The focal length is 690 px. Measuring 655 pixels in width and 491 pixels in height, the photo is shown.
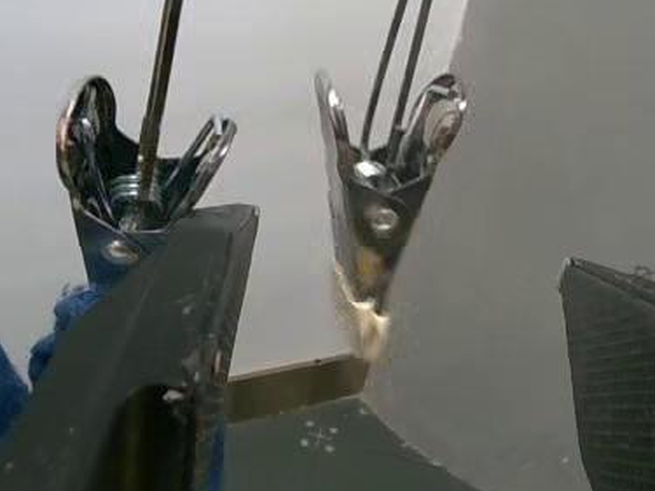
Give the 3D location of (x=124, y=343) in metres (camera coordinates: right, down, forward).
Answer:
(-0.020, 0.010, 0.070)

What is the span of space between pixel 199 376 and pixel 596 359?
55 millimetres

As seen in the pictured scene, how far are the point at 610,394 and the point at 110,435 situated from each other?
0.198 feet

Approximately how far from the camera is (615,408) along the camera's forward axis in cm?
8.4

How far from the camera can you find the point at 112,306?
0.246ft

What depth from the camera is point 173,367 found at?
0.219 feet

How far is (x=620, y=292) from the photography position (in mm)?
89

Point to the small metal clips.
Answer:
(392, 194)

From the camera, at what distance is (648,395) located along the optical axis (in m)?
0.08

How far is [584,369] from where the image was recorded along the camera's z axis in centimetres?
9.5

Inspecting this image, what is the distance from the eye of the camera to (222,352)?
75 mm

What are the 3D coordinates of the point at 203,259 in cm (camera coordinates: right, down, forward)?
(-1.5, 0.2, 8.2)

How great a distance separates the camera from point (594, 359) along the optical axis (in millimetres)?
92
